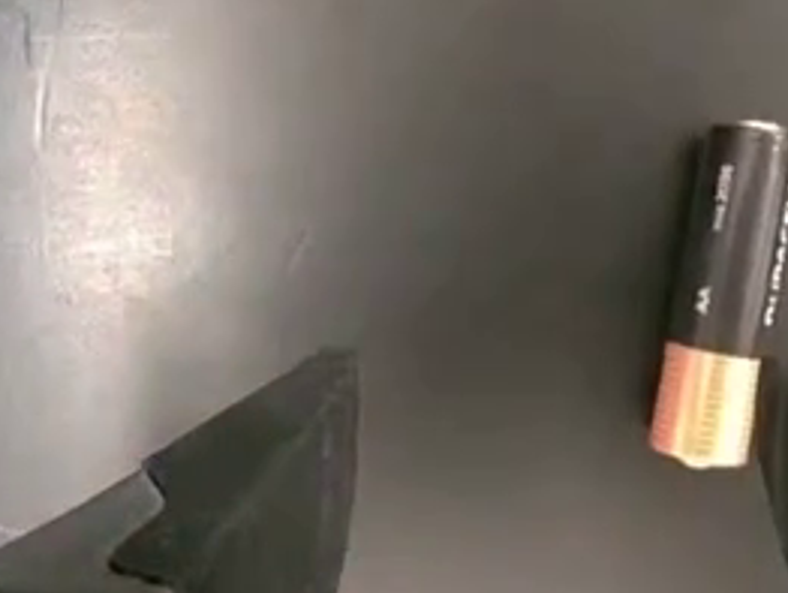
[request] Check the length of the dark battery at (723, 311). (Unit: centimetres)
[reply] I'd say 5.2 centimeters.
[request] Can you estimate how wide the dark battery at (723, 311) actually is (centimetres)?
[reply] About 1.6 centimeters, judging by the image.
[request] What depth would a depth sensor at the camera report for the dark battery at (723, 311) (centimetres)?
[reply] Its depth is about 14.4 centimeters.
